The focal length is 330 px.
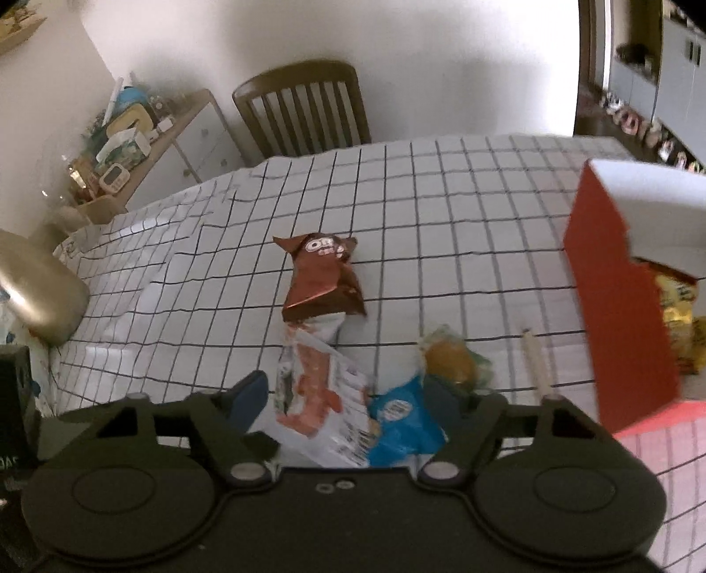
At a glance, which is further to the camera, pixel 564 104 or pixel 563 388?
pixel 564 104

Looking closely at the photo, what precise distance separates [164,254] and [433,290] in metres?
0.401

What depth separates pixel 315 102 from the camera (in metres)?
0.915

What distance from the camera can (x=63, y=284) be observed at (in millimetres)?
409

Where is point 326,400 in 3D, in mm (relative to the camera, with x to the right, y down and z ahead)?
(-12, 61, 197)

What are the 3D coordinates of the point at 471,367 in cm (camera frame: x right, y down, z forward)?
(9.2, 4.9, 22.6)

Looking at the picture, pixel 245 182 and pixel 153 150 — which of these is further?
pixel 153 150

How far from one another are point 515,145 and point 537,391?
1.150 ft

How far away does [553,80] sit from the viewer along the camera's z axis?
2.466 feet

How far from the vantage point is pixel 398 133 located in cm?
104.7

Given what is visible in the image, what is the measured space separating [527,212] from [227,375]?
365mm

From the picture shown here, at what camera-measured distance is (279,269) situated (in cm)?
36.7

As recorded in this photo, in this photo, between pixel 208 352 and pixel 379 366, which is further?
pixel 208 352

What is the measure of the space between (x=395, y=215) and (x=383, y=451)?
0.257 m

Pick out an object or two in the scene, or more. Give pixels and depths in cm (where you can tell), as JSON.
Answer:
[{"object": "red box", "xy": [617, 318], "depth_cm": 17.8}, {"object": "white-and-orange packet", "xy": [322, 406], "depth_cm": 19.1}, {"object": "thin stick", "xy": [536, 362], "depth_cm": 23.0}, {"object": "gold lamp shade", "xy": [39, 291]}, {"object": "blue packet", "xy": [401, 419], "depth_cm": 21.2}, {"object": "yellow bag", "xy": [679, 318]}]

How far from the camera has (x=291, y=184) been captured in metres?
0.456

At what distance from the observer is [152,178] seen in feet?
2.249

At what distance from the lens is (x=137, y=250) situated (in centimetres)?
49.1
